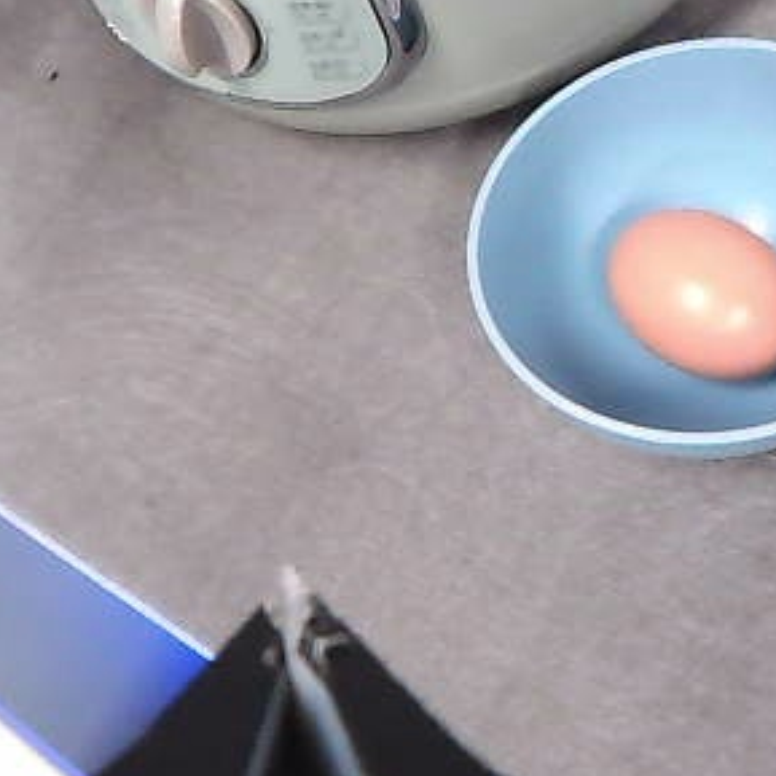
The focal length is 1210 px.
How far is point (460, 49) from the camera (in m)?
0.36
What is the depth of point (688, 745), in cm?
32.1
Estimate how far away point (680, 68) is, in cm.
34.3
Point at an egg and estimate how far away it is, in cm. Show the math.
Position in the image: (699, 288)
Opposite edges: (663, 358), (748, 231)
Apparent size = √((748 - 663)² + (358 - 231)²) = 153 px
Actual size ≈ 4.2 cm
Depth = focal length · actual size / apparent size = 1210 · 4.2 / 153 = 33.2 cm
